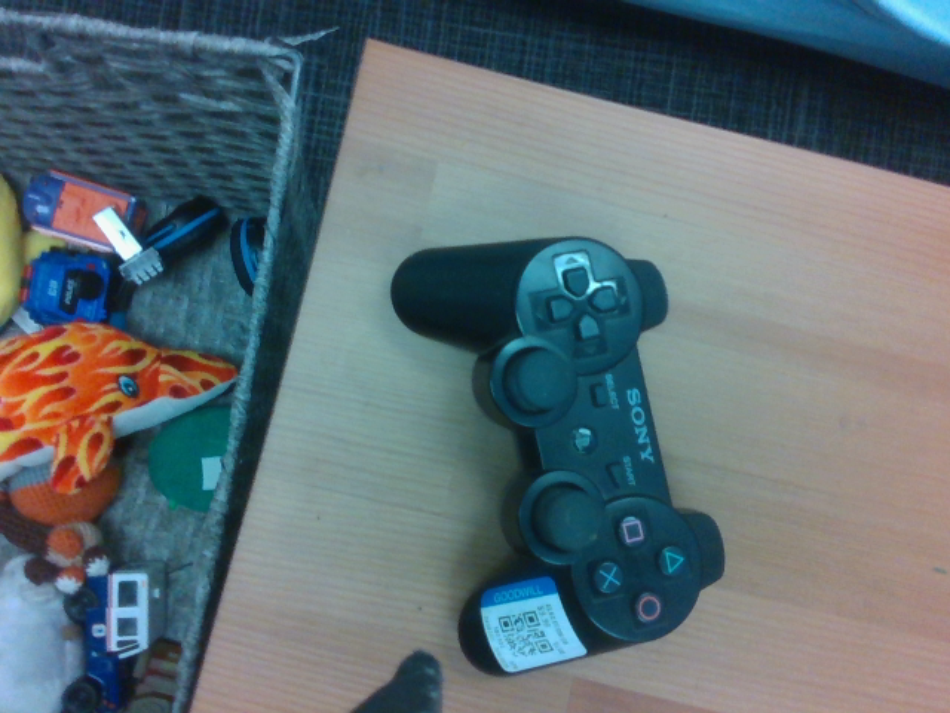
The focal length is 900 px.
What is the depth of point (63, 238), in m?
0.739
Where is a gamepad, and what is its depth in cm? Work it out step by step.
Position in the image: (612, 572)
Endpoints: (521, 241), (603, 651)
Size in pixels = √((603 - 521)² + (651 - 241)²) = 418 px
True size ≈ 13.8 cm
Depth = focal length · true size / size in pixels = 900 · 13.8 / 418 = 29.7 cm
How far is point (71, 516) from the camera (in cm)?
72.0
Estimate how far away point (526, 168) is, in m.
0.351
